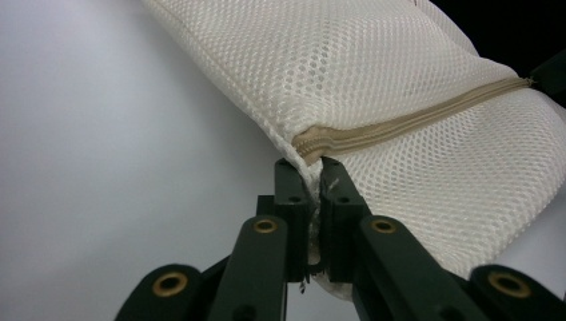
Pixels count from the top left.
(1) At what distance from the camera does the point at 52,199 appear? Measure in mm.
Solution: 142
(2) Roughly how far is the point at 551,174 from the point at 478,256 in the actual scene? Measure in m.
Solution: 0.089
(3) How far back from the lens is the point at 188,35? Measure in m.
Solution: 0.156
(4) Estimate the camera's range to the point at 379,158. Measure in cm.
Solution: 15.8
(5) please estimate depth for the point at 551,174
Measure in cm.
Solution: 15.9
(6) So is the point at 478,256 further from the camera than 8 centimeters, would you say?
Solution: Yes.
